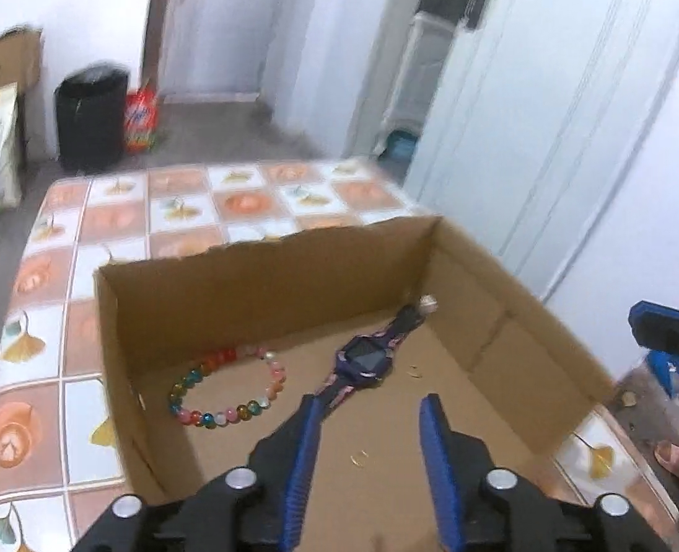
Operator: Of the spot at pixel x=285, y=462 and the spot at pixel x=330, y=319, which lies nearer to the camera?
Robot: The spot at pixel x=285, y=462
Operator: Let me know the depth of the spot at pixel x=643, y=142. In inches, please.
Robot: 24.5 inches
Operator: If I drew a straight line from the spot at pixel x=234, y=34 to the spot at pixel x=371, y=254, how long would it be (inches)?
Robot: 106.7 inches
Operator: How far from the camera would you say the spot at pixel x=234, y=34 is (inches)?
Robot: 89.2 inches
